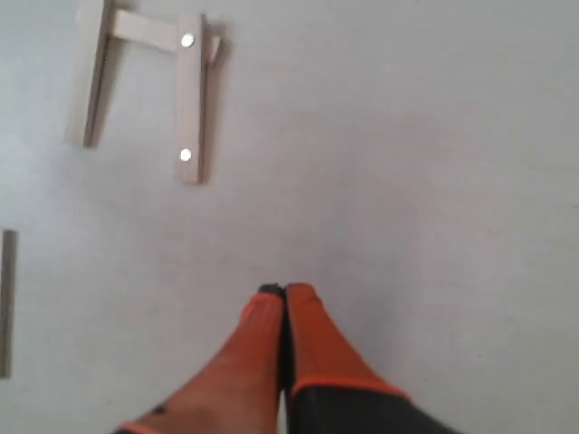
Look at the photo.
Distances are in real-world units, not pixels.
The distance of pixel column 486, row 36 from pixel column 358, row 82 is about 7.4 cm.
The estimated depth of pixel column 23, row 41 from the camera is 33.1 cm.
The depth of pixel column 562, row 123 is 24.1 cm.
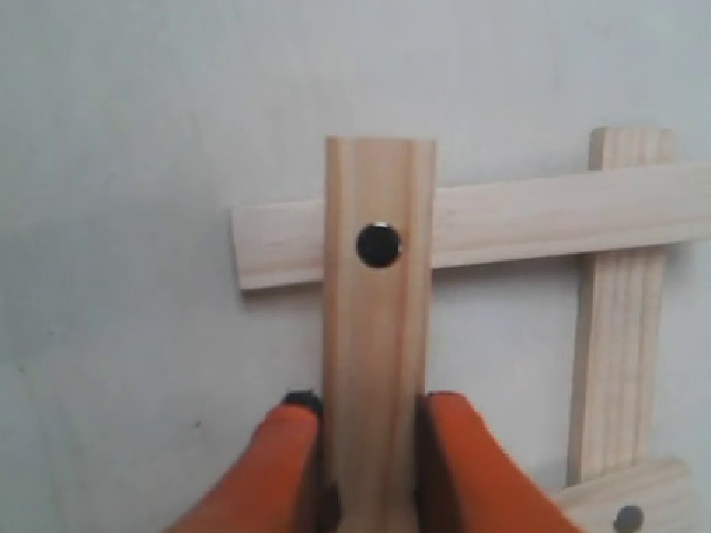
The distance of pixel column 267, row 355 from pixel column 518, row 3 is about 9.4 cm.
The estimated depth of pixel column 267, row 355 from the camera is 14.9 cm.
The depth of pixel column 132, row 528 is 14.8 cm.
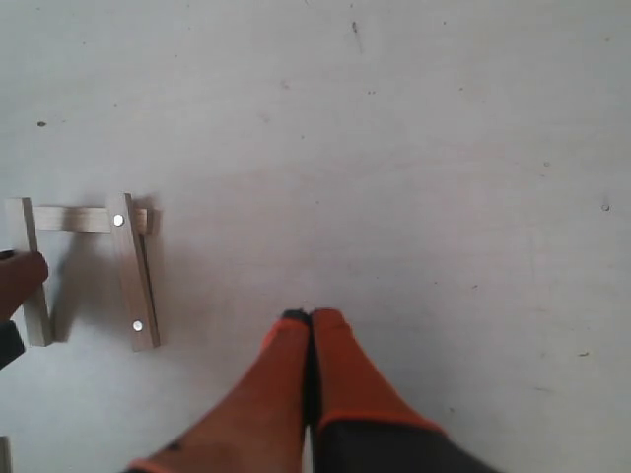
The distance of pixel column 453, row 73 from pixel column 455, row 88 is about 0.9 cm.
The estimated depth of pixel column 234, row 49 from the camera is 34.4 cm.
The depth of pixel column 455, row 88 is 29.3 cm.
